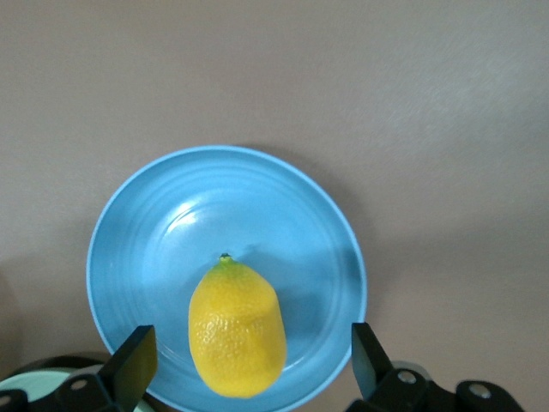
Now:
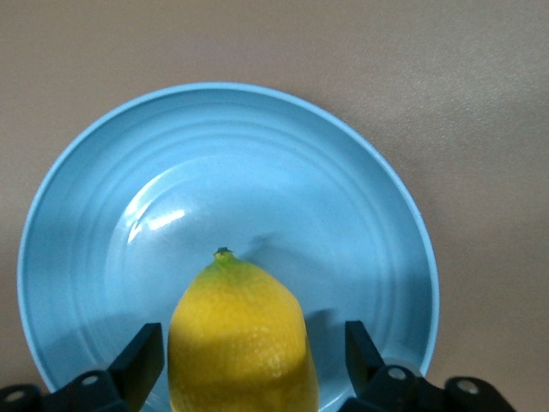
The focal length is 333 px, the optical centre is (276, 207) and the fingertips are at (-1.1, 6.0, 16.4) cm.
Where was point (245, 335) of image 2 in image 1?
[237, 309]
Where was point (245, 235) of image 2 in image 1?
[241, 243]
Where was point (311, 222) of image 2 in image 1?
[286, 236]
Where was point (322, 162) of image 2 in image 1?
[293, 196]
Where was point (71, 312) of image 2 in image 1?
[119, 281]
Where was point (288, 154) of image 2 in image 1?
[270, 189]
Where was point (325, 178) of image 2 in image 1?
[295, 207]
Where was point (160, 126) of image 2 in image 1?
[184, 169]
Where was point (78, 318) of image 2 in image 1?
[123, 285]
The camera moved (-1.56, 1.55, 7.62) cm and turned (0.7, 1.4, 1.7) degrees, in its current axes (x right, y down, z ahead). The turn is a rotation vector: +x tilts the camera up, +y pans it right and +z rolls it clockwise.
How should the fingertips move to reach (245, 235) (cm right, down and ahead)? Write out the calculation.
In image 1: (241, 243)
Lens distortion: small
Corrected for the turn = (241, 243) rotated by (-0.7, -1.4, -1.7) degrees = (234, 248)
Shift in y = 248 − 235 = 13 px
Pixels from centre = 248 − 207 = 41 px
Depth = (focal length × move down − pixels from centre × move ahead) / shift = (333 × 1.55 − 41 × 7.62) / 13 = (516.15 − 312.42) / 13 = 203.73 / 13 = 15.7 cm
Right of the camera = (x − centre x) × depth / focal length = (245 − 276) × 15.7 / 333 = -1.5 cm
Down from the camera = (y − centre y) × depth / focal length = (235 − 207) × 15.7 / 333 = 1.3 cm
Offset = (right, down, depth) − fingertips = (-1.5, 1.3, 15.7) − (-1.1, 6.0, 16.4) = (-0.4, -4.7, -0.7) cm
If I closed now, would that point be between the fingertips? no
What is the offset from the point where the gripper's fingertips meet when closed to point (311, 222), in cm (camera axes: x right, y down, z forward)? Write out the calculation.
In image 1: (286, 236)
Lens distortion: small
Corrected for the turn = (286, 236) rotated by (-0.7, -1.4, -1.7) degrees = (279, 240)
Shift in x = 279 − 311 = -32 px
Pixels from centre = 279 − 276 = 3 px
Depth = (focal length × move right − pixels from centre × move ahead) / shift = (333 × (-1.56) − 3 × 7.62) / (-32) = (-519.48 − 22.86) / (-32) = -542.34 / (-32) = 16.9 cm
Right of the camera = (x − centre x) × depth / focal length = (311 − 276) × 16.9 / 333 = 1.8 cm
Down from the camera = (y − centre y) × depth / focal length = (222 − 207) × 16.9 / 333 = 0.8 cm
Offset = (right, down, depth) − fingertips = (1.8, 0.8, 16.9) − (-1.1, 6.0, 16.4) = (2.9, -5.2, 0.5) cm
If I closed now, would that point be between the fingertips? no
